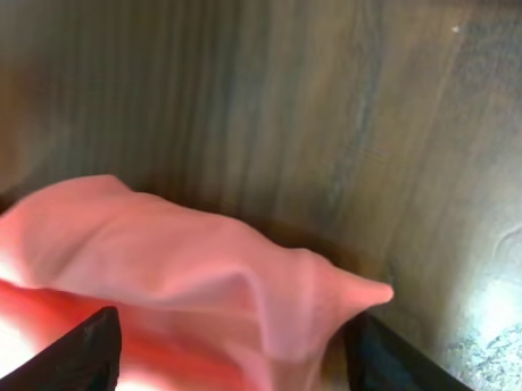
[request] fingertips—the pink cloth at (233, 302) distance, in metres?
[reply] Around 0.013 metres, I'd say.
